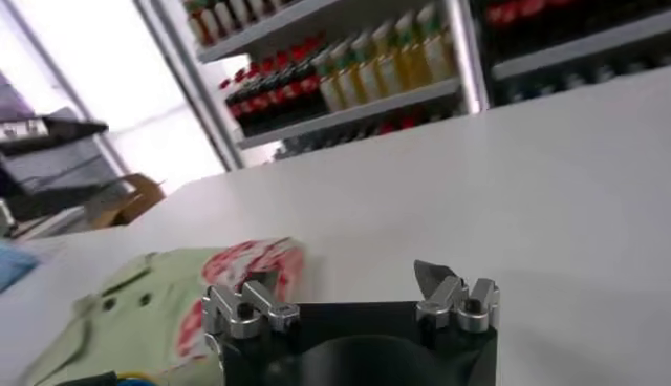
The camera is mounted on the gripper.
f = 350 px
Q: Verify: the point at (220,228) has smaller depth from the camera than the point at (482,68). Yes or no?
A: yes
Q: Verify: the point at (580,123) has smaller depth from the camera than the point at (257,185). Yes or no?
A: yes
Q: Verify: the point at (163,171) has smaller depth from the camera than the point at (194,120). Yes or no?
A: no
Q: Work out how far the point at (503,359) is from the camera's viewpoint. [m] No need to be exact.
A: 0.21
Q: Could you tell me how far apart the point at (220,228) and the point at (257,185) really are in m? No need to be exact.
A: 0.13
